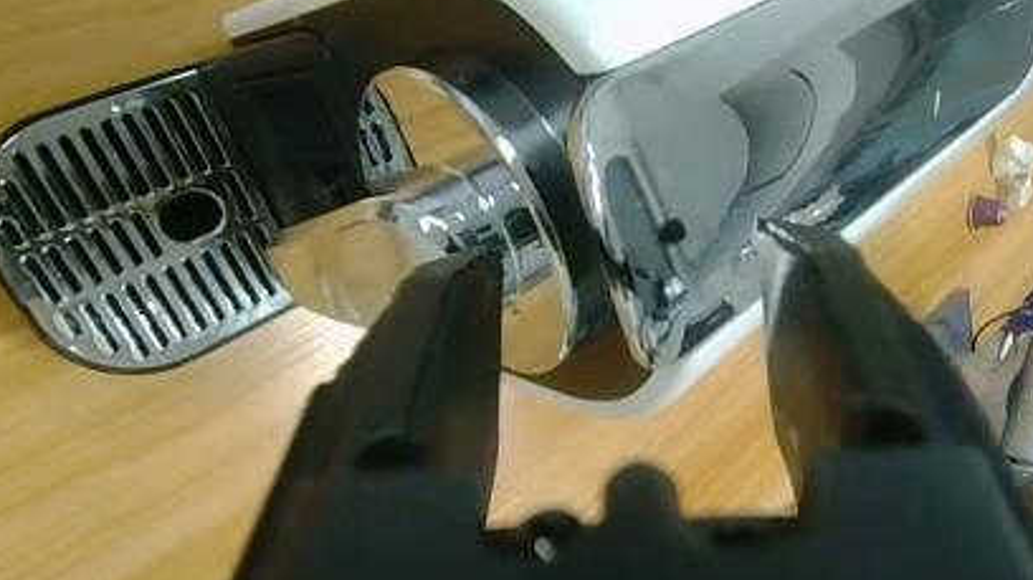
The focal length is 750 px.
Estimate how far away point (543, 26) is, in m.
0.115
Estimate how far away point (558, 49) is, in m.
0.115
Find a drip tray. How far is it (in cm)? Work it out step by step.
Location: (122, 219)
Edge pixels: (64, 108), (188, 357)
Size in pixels = √((188 − 64)² + (357 − 108)²) = 278 px
Real size ≈ 8.2 cm
Depth = focal length × real size / size in pixels = 750 × 8.2 / 278 = 22.1 cm
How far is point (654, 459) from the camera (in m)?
0.456
